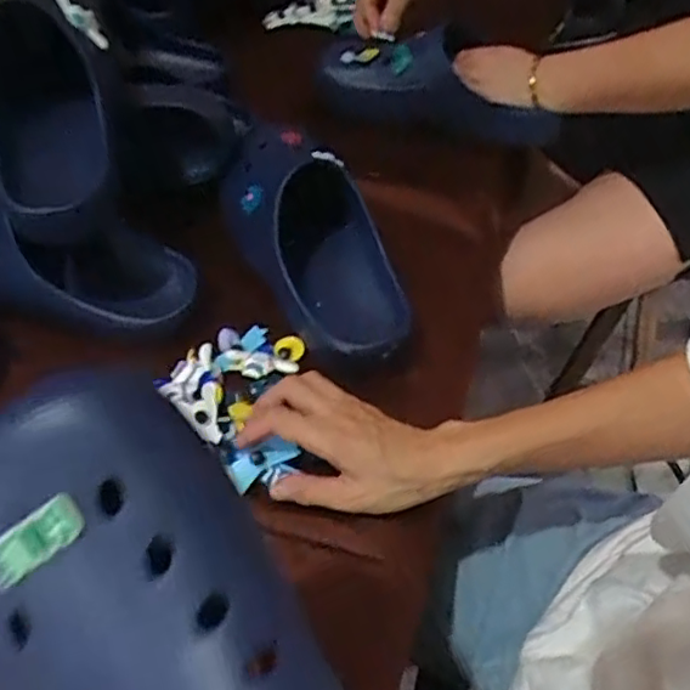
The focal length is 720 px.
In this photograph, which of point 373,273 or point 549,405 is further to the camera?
point 373,273

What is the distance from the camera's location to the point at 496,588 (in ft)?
1.90

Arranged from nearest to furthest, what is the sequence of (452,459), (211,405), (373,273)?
(452,459)
(211,405)
(373,273)

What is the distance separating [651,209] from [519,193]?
0.13 metres

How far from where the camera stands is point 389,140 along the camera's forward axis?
2.517ft

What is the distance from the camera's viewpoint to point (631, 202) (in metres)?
0.73

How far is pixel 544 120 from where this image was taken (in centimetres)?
73.6

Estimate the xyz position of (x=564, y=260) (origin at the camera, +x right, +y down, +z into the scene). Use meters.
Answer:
(0.222, -0.085, 0.730)

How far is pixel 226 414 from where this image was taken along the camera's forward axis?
21.86 inches

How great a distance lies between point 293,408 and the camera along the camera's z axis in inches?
20.04

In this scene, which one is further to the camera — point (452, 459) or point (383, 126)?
point (383, 126)

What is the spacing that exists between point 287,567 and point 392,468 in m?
0.10

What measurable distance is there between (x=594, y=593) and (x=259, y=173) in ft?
1.50

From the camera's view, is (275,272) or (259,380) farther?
(275,272)

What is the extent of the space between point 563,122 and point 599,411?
36.8 cm

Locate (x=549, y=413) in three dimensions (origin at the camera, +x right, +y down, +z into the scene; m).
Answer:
(0.138, 0.046, 0.489)

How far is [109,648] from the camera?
231 millimetres

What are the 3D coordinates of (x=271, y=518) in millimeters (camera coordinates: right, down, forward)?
(-51, 120, 501)

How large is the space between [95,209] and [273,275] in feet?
0.82

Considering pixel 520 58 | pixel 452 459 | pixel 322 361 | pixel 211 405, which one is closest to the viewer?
pixel 452 459

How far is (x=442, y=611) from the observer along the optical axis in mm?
631

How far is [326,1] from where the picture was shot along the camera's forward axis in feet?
3.10

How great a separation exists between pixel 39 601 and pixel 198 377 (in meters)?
0.35
